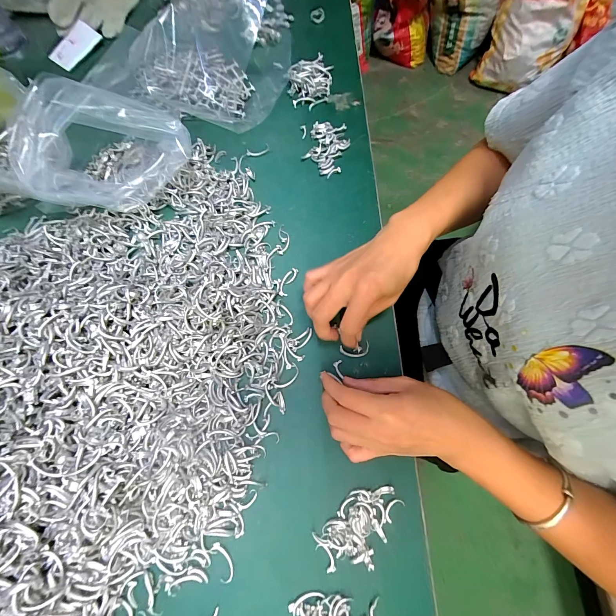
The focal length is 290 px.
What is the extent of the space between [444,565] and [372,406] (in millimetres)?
957

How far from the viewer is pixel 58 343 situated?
27.1cm

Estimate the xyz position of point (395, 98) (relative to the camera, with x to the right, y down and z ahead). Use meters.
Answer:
(0.420, -1.003, 1.412)

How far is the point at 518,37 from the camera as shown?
4.136 ft

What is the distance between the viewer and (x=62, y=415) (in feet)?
0.858

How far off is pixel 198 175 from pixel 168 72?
0.168 metres

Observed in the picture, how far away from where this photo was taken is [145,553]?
256 millimetres

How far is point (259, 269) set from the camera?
0.336 meters

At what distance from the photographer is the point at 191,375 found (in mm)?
301

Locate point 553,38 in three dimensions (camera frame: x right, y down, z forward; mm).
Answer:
(1027, -1129, 1235)

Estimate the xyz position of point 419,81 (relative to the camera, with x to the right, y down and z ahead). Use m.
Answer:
(0.545, -1.104, 1.436)

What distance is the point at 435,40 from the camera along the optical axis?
1.417 meters

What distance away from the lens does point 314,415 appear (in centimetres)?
29.5

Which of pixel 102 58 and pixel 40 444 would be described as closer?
pixel 40 444

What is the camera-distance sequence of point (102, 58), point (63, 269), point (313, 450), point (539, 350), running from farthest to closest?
point (102, 58) > point (63, 269) > point (313, 450) > point (539, 350)

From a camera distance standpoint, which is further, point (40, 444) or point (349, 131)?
point (349, 131)

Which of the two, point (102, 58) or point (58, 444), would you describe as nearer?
point (58, 444)

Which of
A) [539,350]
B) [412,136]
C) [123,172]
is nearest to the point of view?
[539,350]

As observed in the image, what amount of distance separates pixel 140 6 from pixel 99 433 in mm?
645

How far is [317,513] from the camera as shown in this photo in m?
0.269

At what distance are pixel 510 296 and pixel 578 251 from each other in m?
0.047

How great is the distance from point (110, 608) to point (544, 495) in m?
0.369

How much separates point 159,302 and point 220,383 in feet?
0.343
